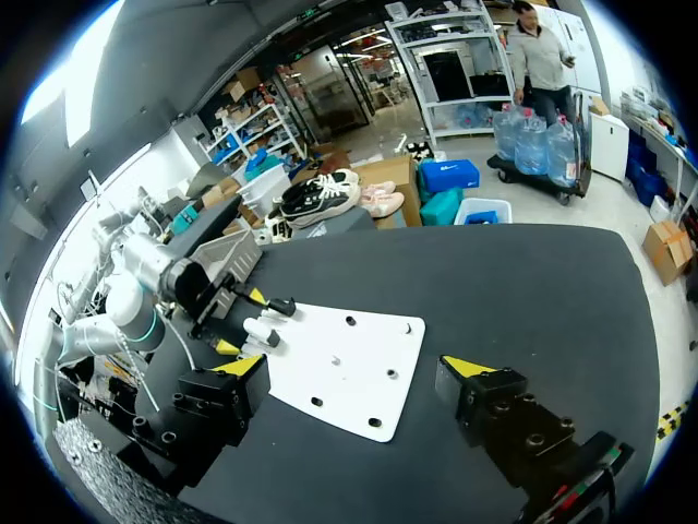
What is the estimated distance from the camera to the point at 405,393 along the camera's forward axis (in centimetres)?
22.5

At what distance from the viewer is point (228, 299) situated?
489mm

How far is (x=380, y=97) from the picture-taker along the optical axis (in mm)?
4089

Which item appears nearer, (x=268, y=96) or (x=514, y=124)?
(x=514, y=124)

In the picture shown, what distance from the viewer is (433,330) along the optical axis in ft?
0.88

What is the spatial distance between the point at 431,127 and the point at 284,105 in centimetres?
208.8

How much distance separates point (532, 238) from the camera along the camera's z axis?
0.28 meters

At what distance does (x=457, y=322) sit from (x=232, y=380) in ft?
0.85

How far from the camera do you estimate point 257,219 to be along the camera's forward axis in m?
2.04

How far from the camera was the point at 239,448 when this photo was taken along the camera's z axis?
24.6cm

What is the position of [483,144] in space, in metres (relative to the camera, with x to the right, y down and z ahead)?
(1.562, -1.558, 2.127)

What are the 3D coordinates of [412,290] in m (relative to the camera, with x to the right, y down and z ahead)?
(0.085, 0.024, 0.322)

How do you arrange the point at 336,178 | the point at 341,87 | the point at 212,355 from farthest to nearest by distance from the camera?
the point at 341,87, the point at 336,178, the point at 212,355

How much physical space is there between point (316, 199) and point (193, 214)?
70.79 inches

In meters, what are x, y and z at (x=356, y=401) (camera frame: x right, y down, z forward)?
(0.003, 0.148, 0.240)

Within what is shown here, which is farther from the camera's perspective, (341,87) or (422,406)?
(341,87)

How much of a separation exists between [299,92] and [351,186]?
128.13 inches

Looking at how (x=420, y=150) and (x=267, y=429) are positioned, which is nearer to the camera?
(x=267, y=429)

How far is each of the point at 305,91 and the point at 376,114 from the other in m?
2.16

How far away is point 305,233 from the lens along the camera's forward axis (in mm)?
812

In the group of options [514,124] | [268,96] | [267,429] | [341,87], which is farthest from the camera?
[341,87]

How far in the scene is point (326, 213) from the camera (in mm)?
793

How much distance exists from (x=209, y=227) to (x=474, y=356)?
1.49 meters
